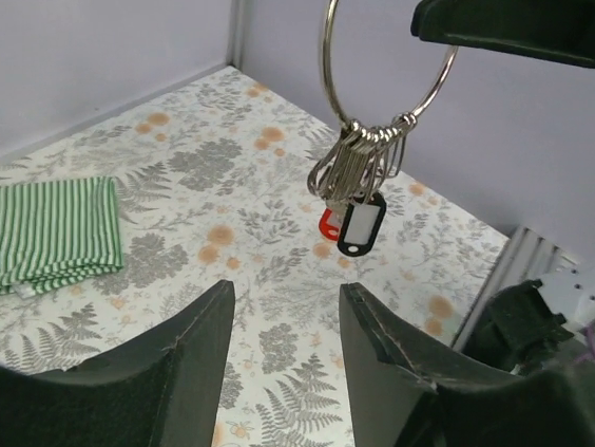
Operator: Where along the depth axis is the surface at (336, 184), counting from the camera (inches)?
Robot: 7.7 in
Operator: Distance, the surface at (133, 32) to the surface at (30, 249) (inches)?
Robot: 17.0 in
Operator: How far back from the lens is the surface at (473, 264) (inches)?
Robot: 27.6 in
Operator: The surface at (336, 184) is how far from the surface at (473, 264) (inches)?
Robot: 23.1 in
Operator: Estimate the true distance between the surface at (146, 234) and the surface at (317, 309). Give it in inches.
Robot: 10.9 in
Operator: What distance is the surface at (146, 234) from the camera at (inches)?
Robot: 24.0 in
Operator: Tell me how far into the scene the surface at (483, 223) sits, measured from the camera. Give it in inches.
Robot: 30.6 in
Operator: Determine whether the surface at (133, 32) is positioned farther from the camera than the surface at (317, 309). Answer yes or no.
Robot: Yes
